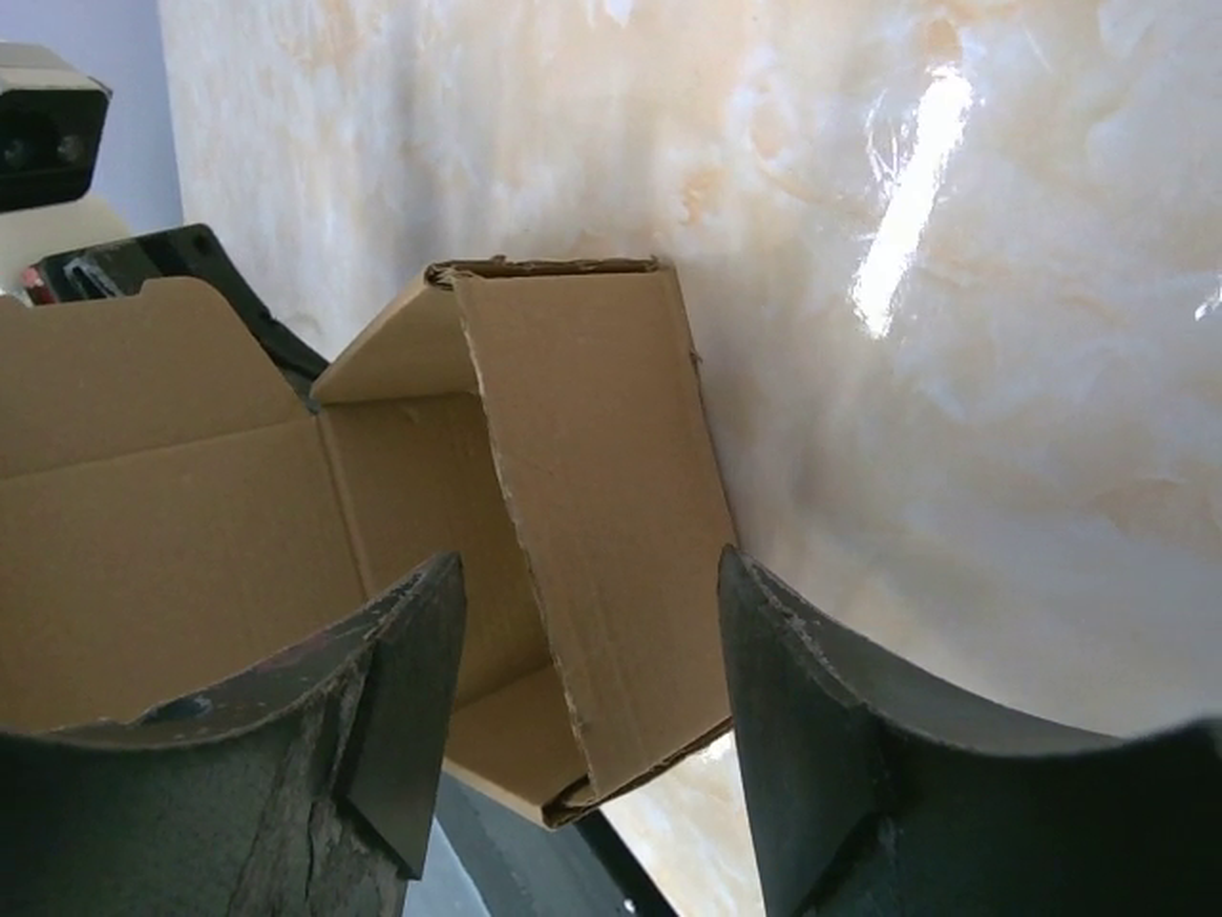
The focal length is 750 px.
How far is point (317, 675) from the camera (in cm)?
8.5
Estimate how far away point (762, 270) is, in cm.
16.0
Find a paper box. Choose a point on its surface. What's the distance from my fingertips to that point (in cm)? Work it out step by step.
Where the fingertips would meet: at (592, 566), depth ~ 14.9 cm
Paper box: at (516, 411), depth ~ 14.8 cm
Forward = object depth - fingertip depth = 14.8 - 14.9 = -0.1 cm
Right of the fingertips ~ -1.5 cm
Down from the fingertips ~ -3.1 cm
Distance = sqrt(forward**2 + right**2 + down**2) = sqrt((-0.1)**2 + (-1.5)**2 + (-3.1)**2) = 3.4 cm
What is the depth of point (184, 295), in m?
0.21
